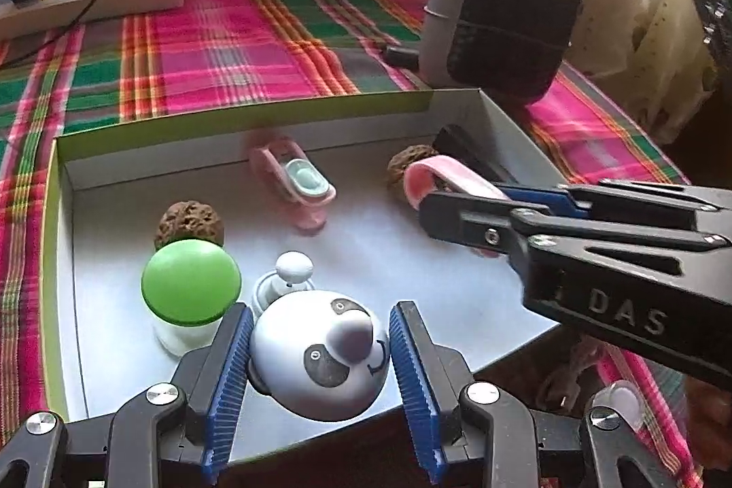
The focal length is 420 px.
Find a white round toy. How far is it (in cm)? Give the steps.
Position in the image: (319, 350)
Endpoints: (252, 334), (386, 374)
Size in pixels = √((386 - 252)² + (374 - 334)²) = 140 px
Physical size ≈ 3.8 cm
Depth = focal length · physical size / size in pixels = 420 · 3.8 / 140 = 11.4 cm
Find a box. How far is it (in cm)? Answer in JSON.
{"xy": [115, 178], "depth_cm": 18.6}
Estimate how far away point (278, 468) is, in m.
0.121
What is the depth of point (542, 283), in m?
0.093
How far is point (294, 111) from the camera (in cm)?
20.3
